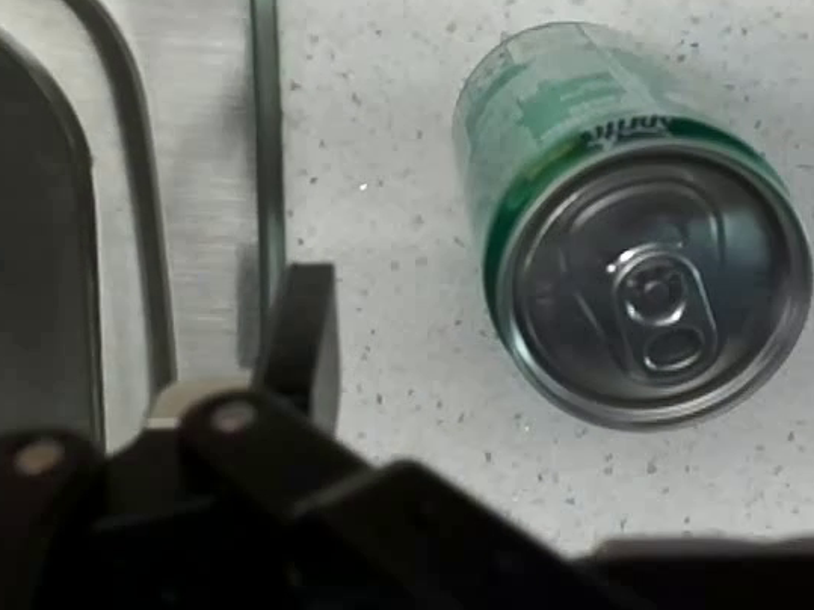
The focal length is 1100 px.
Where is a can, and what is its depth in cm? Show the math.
Position in the image: (633, 219)
Edge pixels: (482, 250), (785, 190)
Size in pixels = sqrt((785 - 482)^2 + (250 - 190)^2) = 309 px
True size ≈ 5.2 cm
Depth = focal length * true size / size in pixels = 1100 * 5.2 / 309 = 18.5 cm
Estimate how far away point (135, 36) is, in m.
0.271
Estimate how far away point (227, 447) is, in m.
0.108
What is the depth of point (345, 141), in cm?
28.4
